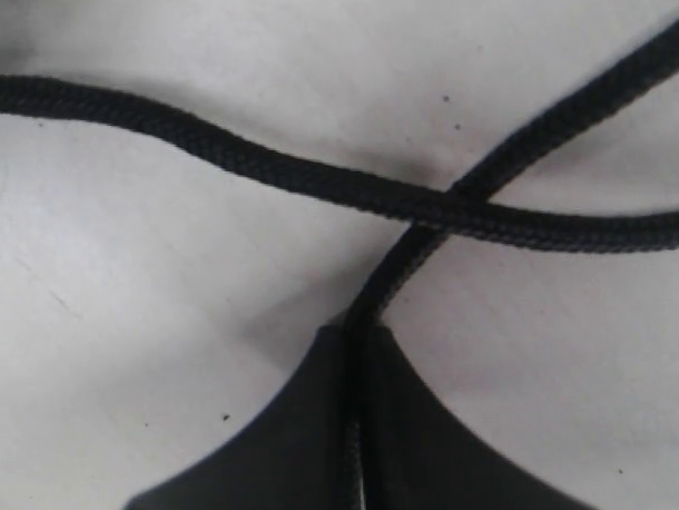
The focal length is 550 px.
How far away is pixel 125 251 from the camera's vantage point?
12.0cm

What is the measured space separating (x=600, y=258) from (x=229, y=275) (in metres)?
0.077

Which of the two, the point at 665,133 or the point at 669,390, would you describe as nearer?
the point at 665,133

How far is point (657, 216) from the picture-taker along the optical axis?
4.12 inches

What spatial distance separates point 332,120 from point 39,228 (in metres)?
0.068

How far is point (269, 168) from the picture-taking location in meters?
0.103

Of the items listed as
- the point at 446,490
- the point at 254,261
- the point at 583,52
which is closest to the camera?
the point at 446,490

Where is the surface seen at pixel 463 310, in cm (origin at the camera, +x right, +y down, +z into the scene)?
(2.7, 1.2, 11.9)

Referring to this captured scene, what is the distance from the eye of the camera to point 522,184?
0.107 m

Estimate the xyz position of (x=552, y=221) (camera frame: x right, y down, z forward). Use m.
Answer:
(0.040, -0.006, 0.102)

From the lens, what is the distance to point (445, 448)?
2.86 inches

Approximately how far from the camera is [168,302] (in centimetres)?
12.4

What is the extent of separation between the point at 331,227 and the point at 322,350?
26 mm

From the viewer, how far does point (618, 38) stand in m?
0.095

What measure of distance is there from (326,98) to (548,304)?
0.063 meters

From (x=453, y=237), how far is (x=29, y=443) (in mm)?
119

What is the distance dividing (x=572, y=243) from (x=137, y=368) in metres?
0.100

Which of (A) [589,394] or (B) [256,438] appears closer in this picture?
(B) [256,438]

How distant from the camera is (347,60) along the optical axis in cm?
10.0

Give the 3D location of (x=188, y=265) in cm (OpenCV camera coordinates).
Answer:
(-3.3, 0.2, 12.0)

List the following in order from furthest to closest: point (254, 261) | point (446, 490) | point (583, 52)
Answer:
point (254, 261) > point (583, 52) > point (446, 490)

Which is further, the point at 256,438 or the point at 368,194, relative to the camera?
the point at 368,194

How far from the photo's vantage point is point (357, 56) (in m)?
0.100
